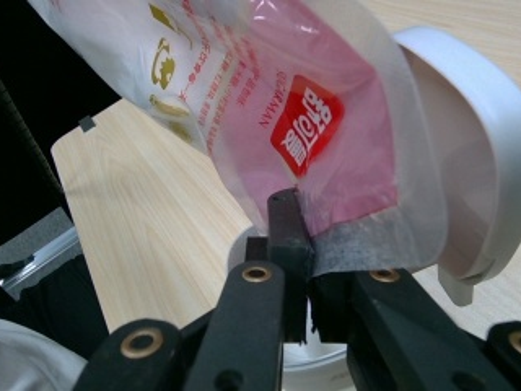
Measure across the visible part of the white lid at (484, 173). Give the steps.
Physical size ~ 6.7 cm
Edges: (461, 42), (502, 270)
Size in the image = sqrt((502 - 461)**2 + (270 - 42)**2) = 232 px
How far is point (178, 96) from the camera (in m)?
0.153
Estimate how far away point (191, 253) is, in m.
0.315
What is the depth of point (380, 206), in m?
0.077
